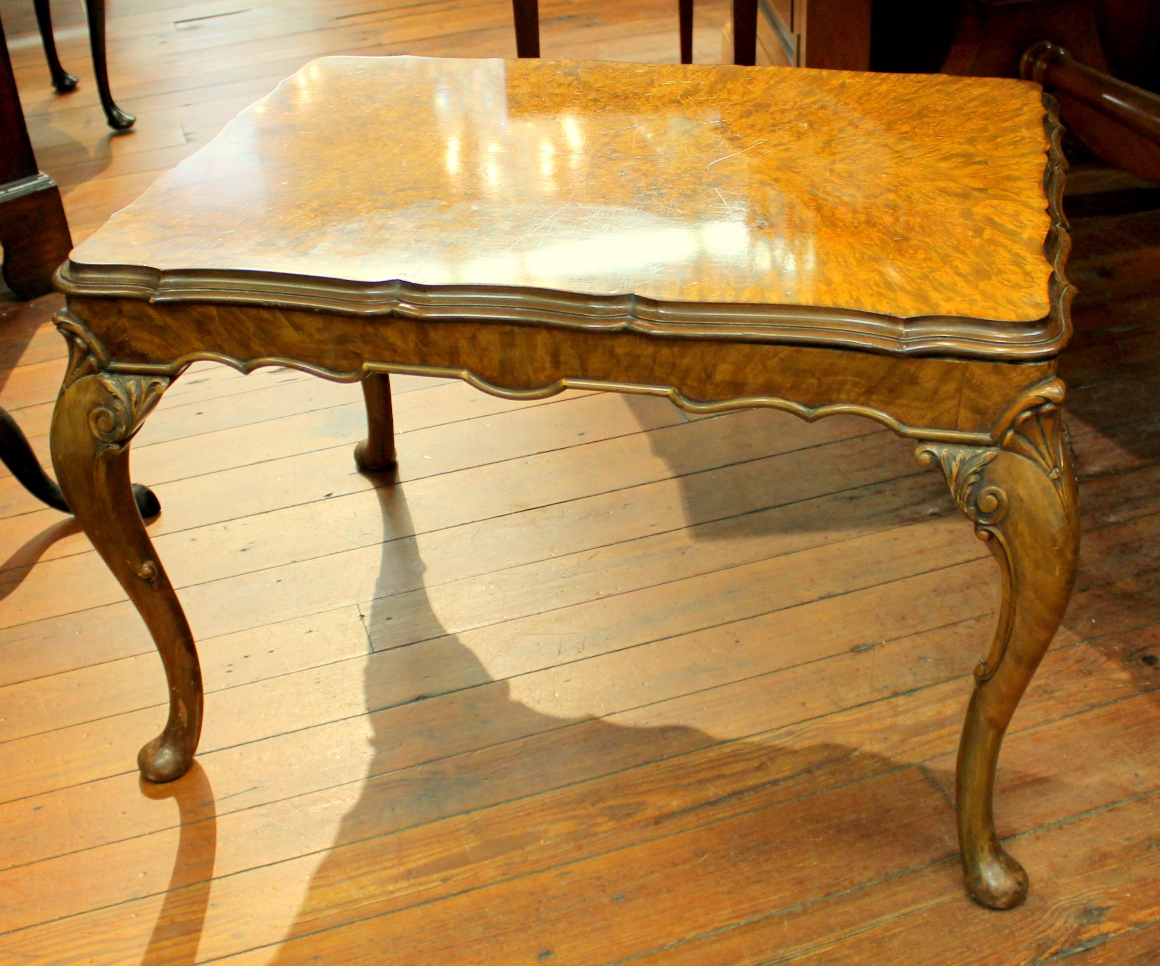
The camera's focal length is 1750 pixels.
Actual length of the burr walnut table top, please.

0.71 metres

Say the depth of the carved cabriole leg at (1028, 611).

1.22 metres

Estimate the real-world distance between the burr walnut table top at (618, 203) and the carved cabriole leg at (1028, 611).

0.42 metres

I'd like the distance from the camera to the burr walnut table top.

1.29 metres

